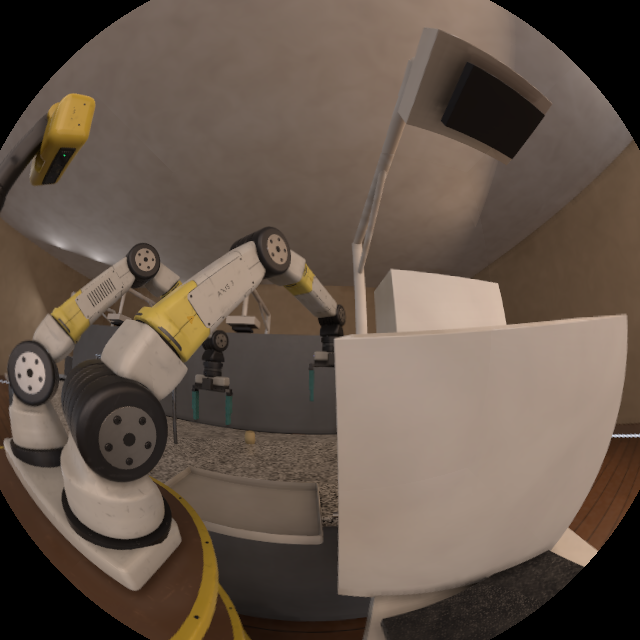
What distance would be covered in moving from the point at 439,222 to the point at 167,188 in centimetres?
365.3

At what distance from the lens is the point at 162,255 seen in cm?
334.4

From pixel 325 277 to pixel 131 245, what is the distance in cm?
405.5

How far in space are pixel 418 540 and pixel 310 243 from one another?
3.52m

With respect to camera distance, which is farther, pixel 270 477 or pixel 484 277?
pixel 484 277

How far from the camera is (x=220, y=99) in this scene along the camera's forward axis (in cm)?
100.0

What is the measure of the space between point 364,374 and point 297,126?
214.1cm

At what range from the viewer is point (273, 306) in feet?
15.70

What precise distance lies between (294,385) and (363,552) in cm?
114.9

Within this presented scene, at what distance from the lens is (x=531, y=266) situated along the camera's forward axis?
234.2 centimetres

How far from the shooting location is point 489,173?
1533 mm

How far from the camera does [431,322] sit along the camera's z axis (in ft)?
1.44

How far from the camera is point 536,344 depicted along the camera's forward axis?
0.556ft

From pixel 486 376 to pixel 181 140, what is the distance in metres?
2.63

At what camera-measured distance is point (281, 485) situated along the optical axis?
54.9 centimetres

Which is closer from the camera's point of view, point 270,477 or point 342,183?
point 270,477

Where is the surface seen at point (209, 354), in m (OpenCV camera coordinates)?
(-0.353, 0.110, 0.630)

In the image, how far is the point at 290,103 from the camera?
1152 millimetres

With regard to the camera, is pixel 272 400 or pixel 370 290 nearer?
pixel 272 400

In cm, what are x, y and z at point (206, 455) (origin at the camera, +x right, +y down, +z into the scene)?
(-48.9, 58.3, 72.5)

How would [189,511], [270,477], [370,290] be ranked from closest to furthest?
[189,511], [270,477], [370,290]

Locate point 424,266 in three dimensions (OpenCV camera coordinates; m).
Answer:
(2.054, -1.051, 3.868)

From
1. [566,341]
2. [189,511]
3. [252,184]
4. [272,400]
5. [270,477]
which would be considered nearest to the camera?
[566,341]
